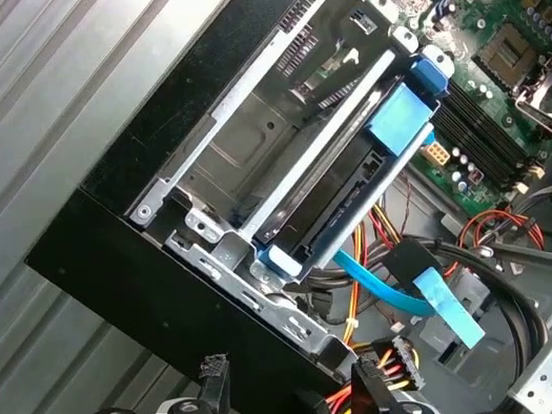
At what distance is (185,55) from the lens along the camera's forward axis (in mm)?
155

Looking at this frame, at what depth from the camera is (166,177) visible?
16.2 centimetres

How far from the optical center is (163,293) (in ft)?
0.518

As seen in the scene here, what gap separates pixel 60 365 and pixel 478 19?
1.432 feet

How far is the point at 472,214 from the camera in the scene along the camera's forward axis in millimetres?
355

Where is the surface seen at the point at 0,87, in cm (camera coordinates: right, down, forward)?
(-20.3, -8.8, 29.8)

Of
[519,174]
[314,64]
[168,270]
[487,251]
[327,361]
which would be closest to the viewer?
[168,270]

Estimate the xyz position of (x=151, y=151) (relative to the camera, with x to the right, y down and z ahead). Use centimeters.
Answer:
(-4.6, -2.1, 15.4)

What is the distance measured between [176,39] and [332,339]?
10.05 inches

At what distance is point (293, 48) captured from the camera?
0.267 meters

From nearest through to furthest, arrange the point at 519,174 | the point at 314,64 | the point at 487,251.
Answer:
the point at 314,64 → the point at 487,251 → the point at 519,174

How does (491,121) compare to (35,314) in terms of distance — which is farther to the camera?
(491,121)

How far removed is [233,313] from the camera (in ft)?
0.536

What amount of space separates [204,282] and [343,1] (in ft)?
0.452

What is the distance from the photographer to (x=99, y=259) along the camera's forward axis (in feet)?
0.500

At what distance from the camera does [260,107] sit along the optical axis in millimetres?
333

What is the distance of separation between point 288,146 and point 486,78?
183mm

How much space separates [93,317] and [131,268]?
19.8 cm

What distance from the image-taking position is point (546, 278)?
0.282m

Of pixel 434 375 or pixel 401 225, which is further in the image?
pixel 401 225

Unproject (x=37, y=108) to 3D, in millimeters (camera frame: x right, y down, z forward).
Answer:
(-179, -74, 304)

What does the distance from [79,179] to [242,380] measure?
22.1 centimetres

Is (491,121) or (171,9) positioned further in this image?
(491,121)
